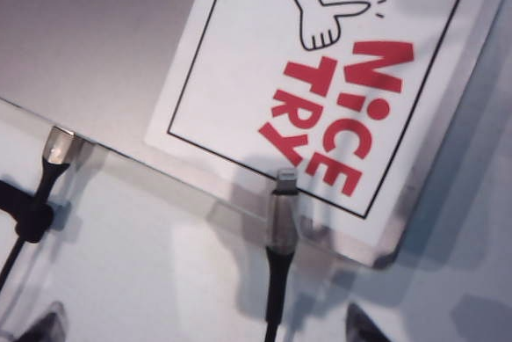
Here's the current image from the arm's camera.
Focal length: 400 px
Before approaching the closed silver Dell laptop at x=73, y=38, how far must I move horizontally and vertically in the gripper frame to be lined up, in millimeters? Shift 61 millimeters to the left and 44 millimeters up.
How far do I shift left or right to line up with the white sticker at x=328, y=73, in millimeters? Around 38 millimeters to the right.
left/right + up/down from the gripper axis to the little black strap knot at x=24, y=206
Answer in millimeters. The alignment correction needed for the little black strap knot at x=24, y=206 in the gripper frame is 94 millimeters to the left and 32 millimeters down.
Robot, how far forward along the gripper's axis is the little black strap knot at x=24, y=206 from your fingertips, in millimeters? The little black strap knot at x=24, y=206: 92 millimeters.
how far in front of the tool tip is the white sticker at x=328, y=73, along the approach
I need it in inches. Looks like 2.4 inches.
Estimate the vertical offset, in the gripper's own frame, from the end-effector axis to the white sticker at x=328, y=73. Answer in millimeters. The TCP, moving up or down in gripper coordinates to center on the white sticker at x=328, y=73, needs to go 42 millimeters up.
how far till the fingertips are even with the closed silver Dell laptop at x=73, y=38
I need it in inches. Something like 4.2 inches.
